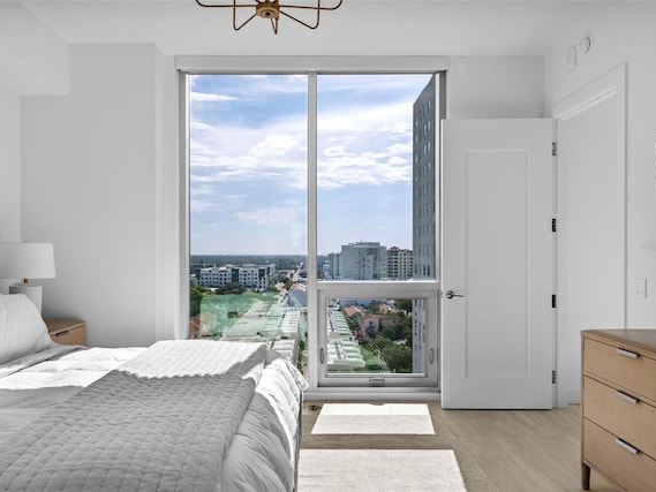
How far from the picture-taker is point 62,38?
12.3ft

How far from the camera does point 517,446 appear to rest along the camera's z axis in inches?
126

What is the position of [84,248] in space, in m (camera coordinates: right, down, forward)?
(-1.86, 0.02, 3.89)

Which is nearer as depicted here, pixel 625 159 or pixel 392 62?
pixel 625 159

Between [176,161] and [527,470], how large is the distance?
3.25 metres

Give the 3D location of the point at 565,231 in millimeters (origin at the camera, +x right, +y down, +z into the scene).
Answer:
(1811, -114, 4006)

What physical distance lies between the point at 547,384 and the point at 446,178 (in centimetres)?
172

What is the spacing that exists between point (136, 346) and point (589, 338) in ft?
10.1

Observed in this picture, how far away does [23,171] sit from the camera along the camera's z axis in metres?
3.88

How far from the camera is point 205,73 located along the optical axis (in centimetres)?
421

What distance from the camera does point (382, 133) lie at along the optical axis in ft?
14.1

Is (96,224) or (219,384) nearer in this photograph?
(219,384)

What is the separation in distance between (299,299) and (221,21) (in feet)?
7.12

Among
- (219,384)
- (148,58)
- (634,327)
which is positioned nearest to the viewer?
(219,384)

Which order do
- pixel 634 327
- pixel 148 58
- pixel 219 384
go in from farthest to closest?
pixel 148 58 > pixel 634 327 > pixel 219 384

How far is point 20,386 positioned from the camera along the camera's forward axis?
2.05 metres

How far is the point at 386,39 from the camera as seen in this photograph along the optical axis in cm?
380

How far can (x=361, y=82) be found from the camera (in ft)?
14.0

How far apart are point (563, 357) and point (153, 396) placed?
3.36m

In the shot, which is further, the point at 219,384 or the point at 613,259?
the point at 613,259

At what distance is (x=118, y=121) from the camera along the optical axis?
3883 mm

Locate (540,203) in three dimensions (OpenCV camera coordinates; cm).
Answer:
(159, -32, 394)

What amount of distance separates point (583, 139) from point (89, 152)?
385 centimetres
